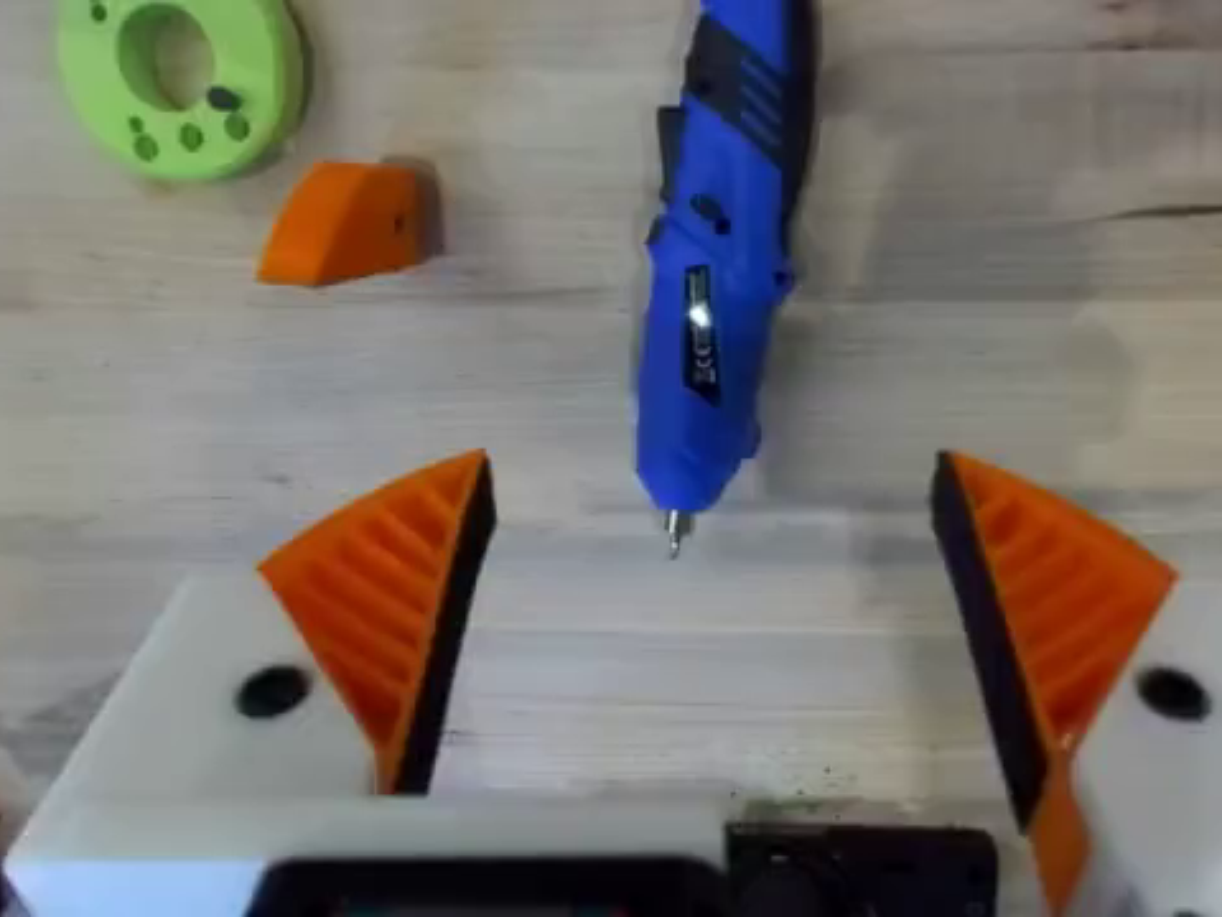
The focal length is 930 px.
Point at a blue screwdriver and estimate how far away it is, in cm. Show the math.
Pixel: (737, 136)
Edges: (653, 271), (792, 282)
Size in the image = sqrt((792 - 653)^2 + (282 - 271)^2) = 139 px
Real size: about 5.1 cm
Depth = focal length * real size / size in the image = 930 * 5.1 / 139 = 34.1 cm
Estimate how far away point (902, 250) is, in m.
0.366
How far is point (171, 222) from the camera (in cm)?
38.2
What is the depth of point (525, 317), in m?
0.383
